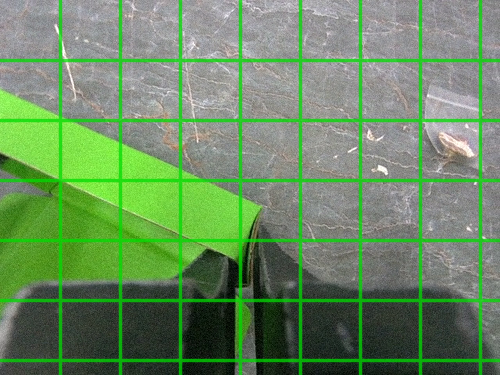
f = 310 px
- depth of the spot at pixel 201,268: 8.8 centimeters
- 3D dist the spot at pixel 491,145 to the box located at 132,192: 23.6 centimeters
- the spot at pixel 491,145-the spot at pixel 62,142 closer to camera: the spot at pixel 62,142
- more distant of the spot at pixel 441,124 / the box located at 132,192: the spot at pixel 441,124
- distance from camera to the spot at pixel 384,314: 3.2 centimeters
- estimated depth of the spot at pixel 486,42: 23.9 centimeters
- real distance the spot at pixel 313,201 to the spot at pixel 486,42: 19.8 centimeters
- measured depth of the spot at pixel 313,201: 19.1 centimeters
